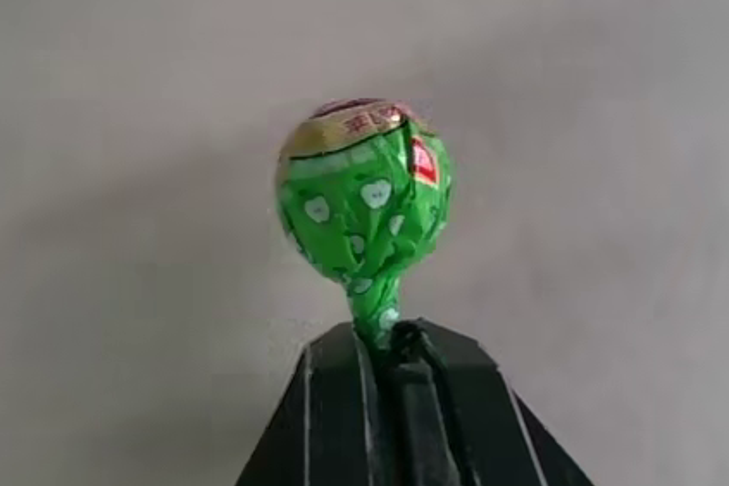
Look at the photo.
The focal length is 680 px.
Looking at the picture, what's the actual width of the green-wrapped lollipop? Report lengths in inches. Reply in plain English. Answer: 0.9 in wide.
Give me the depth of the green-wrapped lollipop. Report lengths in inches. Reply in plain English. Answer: 3.4 in.
